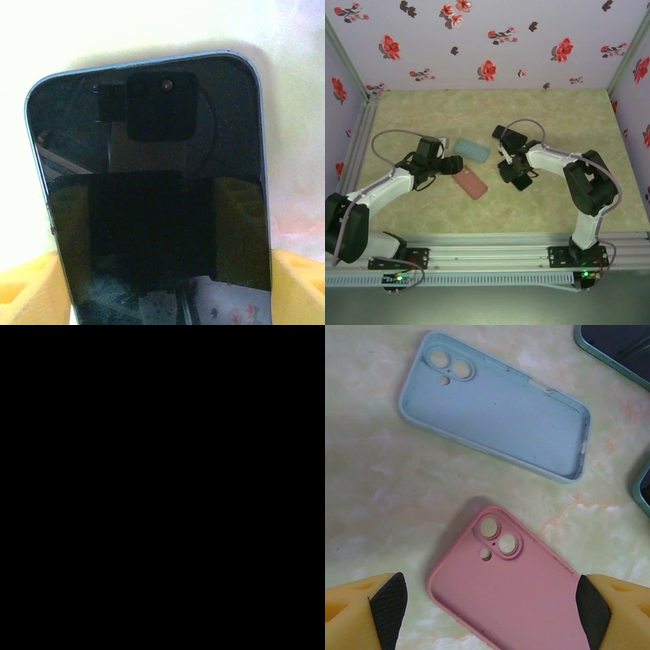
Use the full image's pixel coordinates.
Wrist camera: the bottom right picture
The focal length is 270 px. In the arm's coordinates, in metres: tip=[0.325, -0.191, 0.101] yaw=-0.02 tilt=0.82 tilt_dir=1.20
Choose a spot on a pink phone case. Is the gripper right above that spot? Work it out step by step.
Pink phone case: pixel (509, 589)
Spot straight below the gripper: (446, 562)
Gap right in the image ≈ 0.045 m
Gap up in the image ≈ -0.018 m
Image right, in the arm's axes = (cos(yaw), sin(yaw)) = (cos(-0.02), sin(-0.02)) = (1.000, -0.020)
Image up, in the arm's axes = (-sin(yaw), cos(yaw)) = (0.020, 1.000)
Move = gap right × image right + gap up × image up = 0.045 × (1.000, -0.020) + (-0.018) × (0.020, 1.000) = (0.045, -0.019) m
Target = tip + move = (0.325, -0.191) + (0.045, -0.019) = (0.370, -0.210) m
Distance to move = √(0.045² + (-0.019)²) = 0.049 m
Lined up (within 0.02 m)? 0.049 ≥ 0.02, so no
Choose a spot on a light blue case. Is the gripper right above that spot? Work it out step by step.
Light blue case: pixel (495, 406)
Spot straight below the gripper: (446, 562)
Gap right in the image ≈ 0.032 m
Gap up in the image ≈ 0.117 m
Image right, in the arm's axes = (cos(yaw), sin(yaw)) = (cos(-0.02), sin(-0.02)) = (1.000, -0.020)
Image up, in the arm's axes = (-sin(yaw), cos(yaw)) = (0.020, 1.000)
Move = gap right × image right + gap up × image up = 0.032 × (1.000, -0.020) + 0.117 × (0.020, 1.000) = (0.034, 0.116) m
Target = tip + move = (0.325, -0.191) + (0.034, 0.116) = (0.359, -0.075) m
Distance to move = √(0.034² + 0.116²) = 0.121 m
Lined up (within 0.02 m)? 0.121 ≥ 0.02, so no
